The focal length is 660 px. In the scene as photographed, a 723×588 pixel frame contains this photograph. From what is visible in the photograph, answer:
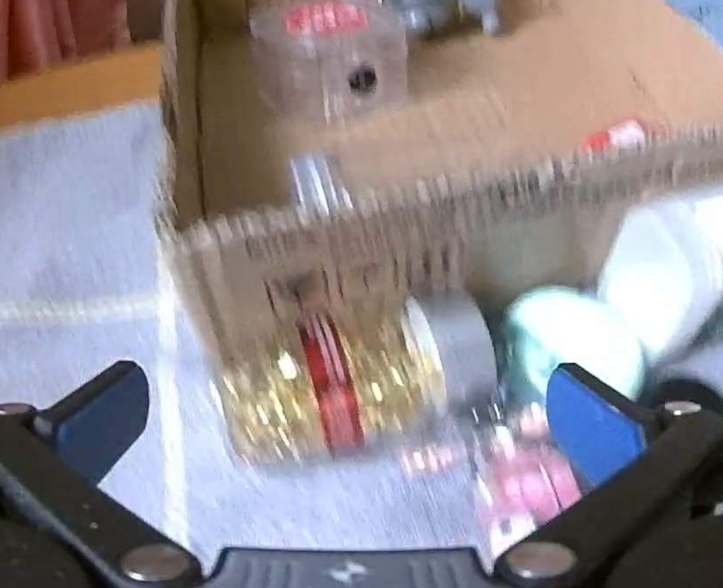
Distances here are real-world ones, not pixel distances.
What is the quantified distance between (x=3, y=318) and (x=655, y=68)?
0.344 meters

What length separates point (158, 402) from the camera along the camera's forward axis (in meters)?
0.241

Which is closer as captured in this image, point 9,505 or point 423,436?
point 9,505

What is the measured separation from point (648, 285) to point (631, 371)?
32 mm

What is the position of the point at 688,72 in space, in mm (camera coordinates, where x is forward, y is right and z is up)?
(281, 162, 105)

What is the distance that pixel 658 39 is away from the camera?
0.298 m

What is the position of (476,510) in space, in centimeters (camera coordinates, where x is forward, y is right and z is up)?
(21.1, 3.8, -7.4)

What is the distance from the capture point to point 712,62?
0.260 metres

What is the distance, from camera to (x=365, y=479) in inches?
8.75

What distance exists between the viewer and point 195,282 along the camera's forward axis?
20.1 centimetres

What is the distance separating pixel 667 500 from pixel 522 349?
15.8 cm

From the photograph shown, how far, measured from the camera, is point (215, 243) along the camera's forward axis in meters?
0.191

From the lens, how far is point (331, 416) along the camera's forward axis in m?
0.201

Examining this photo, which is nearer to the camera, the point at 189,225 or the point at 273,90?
the point at 189,225

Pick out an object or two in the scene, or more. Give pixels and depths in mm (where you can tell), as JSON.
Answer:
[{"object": "corrugated cardboard box", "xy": [469, 196], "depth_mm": 203}, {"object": "gold-foil can", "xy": [339, 394], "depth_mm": 200}, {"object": "white bottle", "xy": [717, 253], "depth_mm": 200}, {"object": "clear round jar", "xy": [329, 55]}, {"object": "grey blanket", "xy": [21, 239], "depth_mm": 290}]

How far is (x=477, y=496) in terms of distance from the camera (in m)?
0.212

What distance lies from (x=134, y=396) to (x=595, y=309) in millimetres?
176

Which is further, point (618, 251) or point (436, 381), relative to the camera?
point (618, 251)
